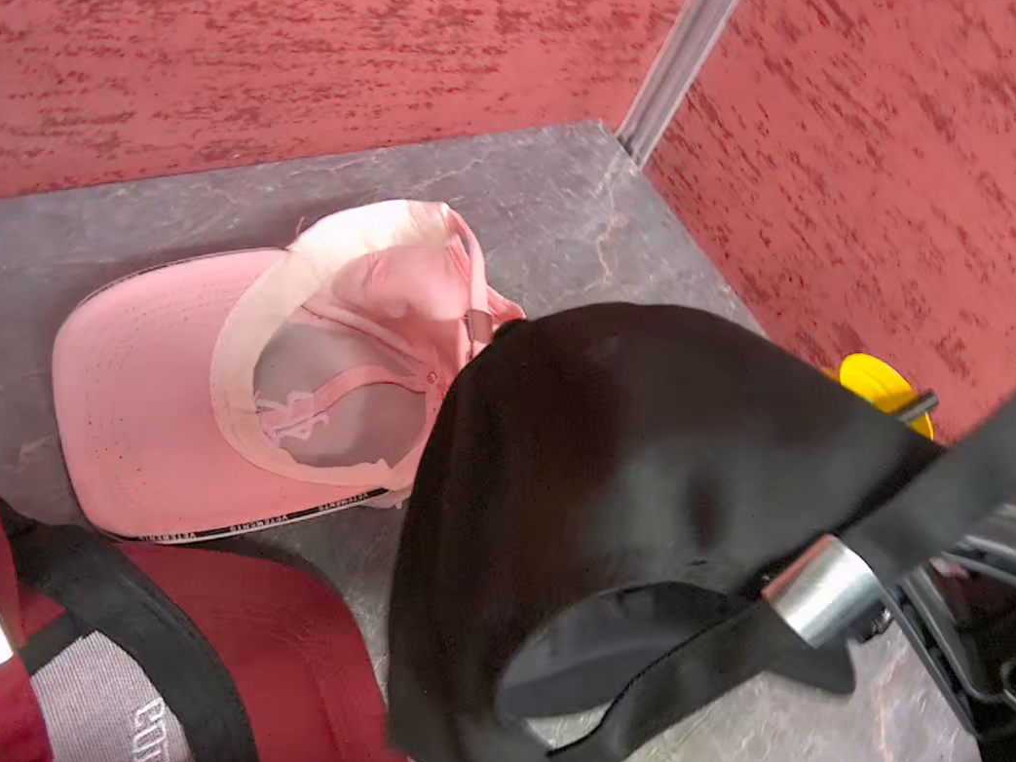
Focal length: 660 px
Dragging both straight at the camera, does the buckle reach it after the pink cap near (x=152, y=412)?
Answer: no
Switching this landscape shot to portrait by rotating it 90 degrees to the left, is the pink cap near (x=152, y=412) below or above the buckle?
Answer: below
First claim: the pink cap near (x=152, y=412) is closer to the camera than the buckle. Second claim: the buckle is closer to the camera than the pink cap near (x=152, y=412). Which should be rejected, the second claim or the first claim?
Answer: the first claim
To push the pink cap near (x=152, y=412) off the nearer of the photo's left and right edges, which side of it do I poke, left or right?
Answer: right
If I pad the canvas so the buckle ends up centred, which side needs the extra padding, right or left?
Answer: right
